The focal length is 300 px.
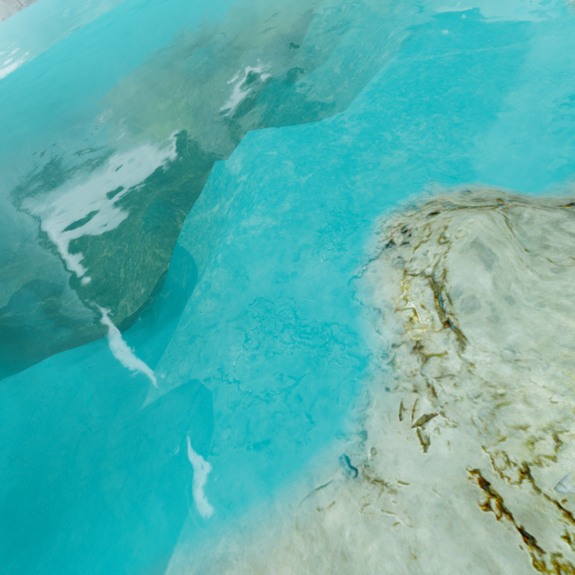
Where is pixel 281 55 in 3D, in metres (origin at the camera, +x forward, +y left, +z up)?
(19.74, 0.38, 15.30)

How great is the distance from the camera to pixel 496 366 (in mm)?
3403

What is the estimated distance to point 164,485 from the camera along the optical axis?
4459 mm

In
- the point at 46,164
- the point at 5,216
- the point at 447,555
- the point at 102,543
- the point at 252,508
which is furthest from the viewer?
the point at 5,216

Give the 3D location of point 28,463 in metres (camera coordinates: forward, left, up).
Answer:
(5.74, 5.10, -3.48)

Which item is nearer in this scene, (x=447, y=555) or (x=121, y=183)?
(x=447, y=555)

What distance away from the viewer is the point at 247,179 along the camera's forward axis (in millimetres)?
7634

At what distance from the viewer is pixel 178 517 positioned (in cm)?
401

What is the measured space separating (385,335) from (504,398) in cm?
150

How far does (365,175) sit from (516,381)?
4721mm

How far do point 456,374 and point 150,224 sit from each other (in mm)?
13178

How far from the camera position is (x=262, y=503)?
3773mm

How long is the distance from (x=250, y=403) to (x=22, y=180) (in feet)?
83.2

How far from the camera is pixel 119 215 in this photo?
17532mm

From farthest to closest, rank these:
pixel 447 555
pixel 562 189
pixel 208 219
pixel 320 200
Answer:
pixel 208 219
pixel 320 200
pixel 562 189
pixel 447 555

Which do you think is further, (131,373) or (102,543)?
(131,373)

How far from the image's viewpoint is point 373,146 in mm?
6677

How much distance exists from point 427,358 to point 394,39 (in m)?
11.9

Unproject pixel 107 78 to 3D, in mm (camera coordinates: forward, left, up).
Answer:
(21486, 13078, 15134)

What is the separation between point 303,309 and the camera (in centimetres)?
520

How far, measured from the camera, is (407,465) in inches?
129

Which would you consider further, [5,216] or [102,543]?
[5,216]

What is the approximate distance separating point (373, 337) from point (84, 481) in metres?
5.57
